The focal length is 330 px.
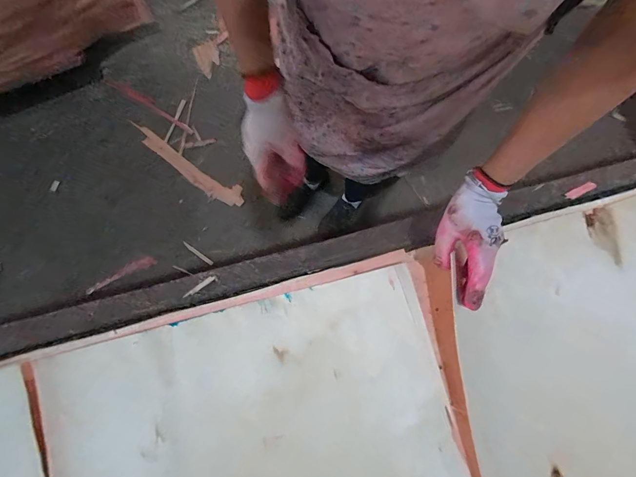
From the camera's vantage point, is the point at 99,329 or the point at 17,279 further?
the point at 17,279

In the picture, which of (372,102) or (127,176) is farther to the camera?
(127,176)

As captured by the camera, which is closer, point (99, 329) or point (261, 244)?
point (99, 329)

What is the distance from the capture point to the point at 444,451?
53.5 centimetres

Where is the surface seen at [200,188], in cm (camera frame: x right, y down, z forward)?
(-50.3, -21.5, 141.1)

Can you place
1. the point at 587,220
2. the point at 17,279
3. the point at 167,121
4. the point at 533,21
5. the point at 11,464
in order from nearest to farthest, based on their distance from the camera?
the point at 533,21 → the point at 11,464 → the point at 587,220 → the point at 17,279 → the point at 167,121

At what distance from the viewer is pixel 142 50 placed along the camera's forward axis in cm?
153.9

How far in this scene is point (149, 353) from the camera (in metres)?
0.55

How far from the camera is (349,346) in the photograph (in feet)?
1.85

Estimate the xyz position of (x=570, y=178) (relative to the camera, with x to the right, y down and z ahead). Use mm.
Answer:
(525, -124, 682)

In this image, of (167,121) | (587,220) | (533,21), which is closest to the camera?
(533,21)

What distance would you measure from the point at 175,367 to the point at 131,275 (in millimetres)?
807

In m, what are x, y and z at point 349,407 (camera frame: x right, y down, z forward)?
(0.052, 0.277, 0.538)

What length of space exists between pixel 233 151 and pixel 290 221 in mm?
399

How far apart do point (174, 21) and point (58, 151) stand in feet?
2.68

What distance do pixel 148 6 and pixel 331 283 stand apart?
1.63 meters

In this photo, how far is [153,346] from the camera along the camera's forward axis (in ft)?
1.81

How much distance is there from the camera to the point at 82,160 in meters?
1.43

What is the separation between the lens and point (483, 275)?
47.1 cm

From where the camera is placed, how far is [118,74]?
1511mm

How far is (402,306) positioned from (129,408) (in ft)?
1.55

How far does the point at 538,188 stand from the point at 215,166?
1195mm

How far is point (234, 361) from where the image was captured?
560mm
